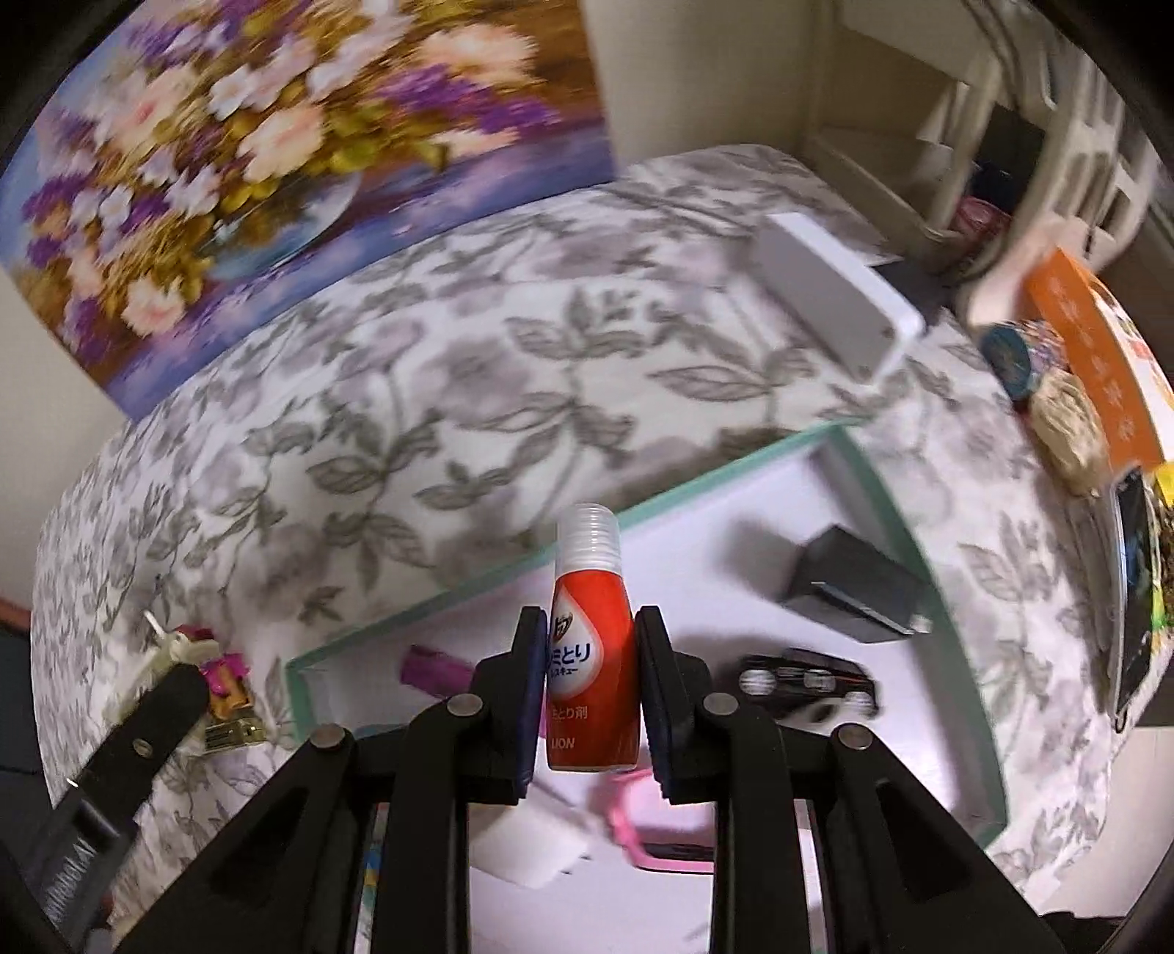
the red bottle at (593, 646) aperture needed	2.1cm
closer one (the black toy car at (808, 683), the red bottle at (593, 646))	the red bottle
front-most of the dark box at (855, 588), the floral bedspread at (441, 353)	the dark box
